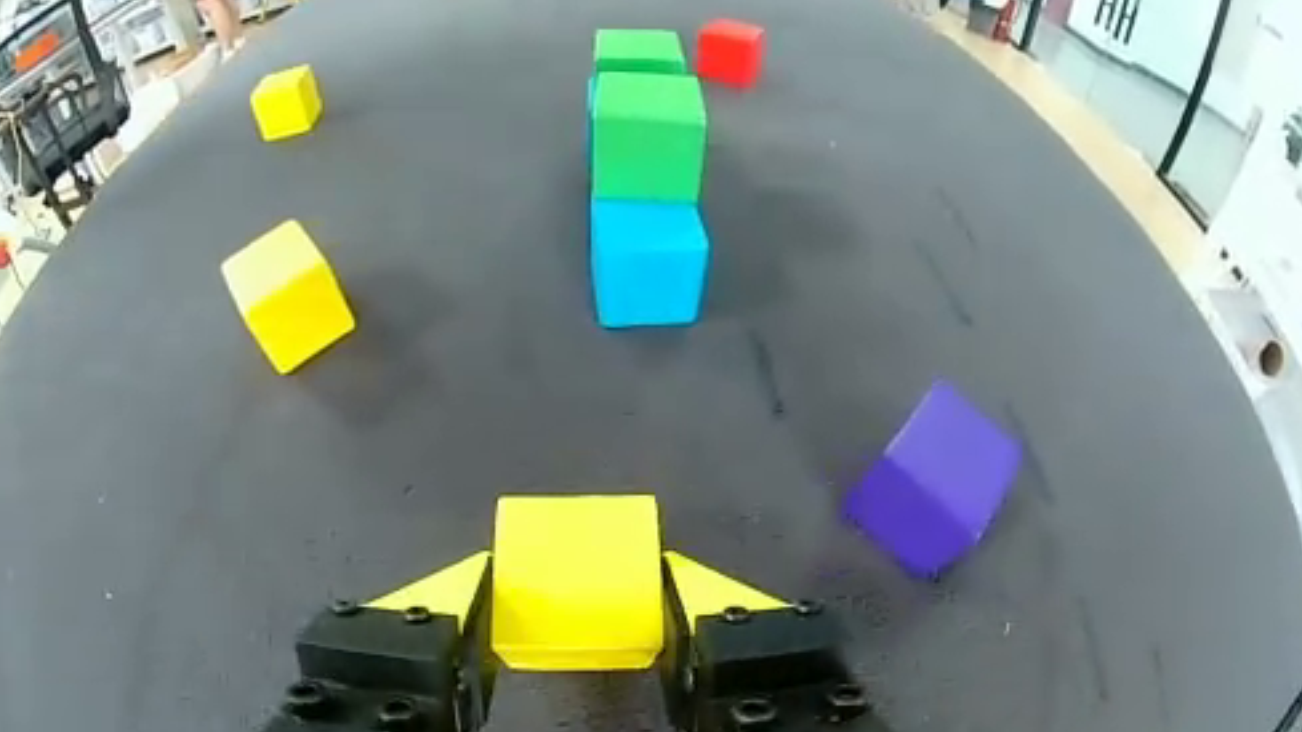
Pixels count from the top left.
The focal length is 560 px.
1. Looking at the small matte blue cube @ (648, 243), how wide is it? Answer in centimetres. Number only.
3.2
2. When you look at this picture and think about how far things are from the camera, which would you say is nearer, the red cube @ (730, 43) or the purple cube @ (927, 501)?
purple cube
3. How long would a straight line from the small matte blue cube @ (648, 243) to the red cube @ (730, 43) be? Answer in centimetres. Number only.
18.8
